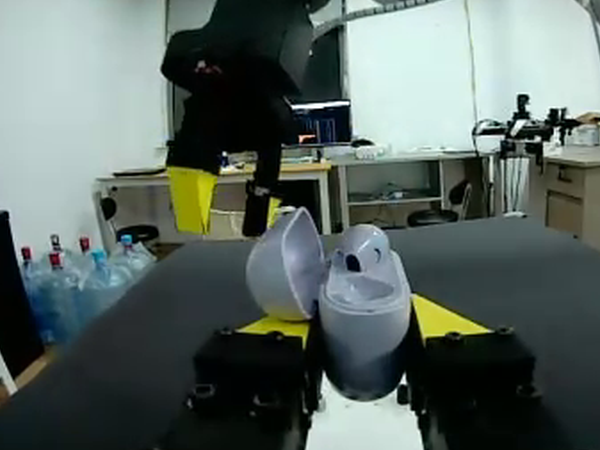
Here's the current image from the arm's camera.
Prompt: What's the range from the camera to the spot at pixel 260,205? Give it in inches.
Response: Around 11.4 in.

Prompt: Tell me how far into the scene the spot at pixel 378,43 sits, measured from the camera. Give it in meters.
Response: Maybe 2.605 m.

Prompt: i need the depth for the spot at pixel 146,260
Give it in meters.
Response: 1.810 m or so.

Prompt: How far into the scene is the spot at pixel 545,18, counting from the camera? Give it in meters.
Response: Around 2.211 m.

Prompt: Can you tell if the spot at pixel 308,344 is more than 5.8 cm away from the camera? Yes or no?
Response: Yes

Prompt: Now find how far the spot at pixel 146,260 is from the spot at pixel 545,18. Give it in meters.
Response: They're about 3.332 m apart.

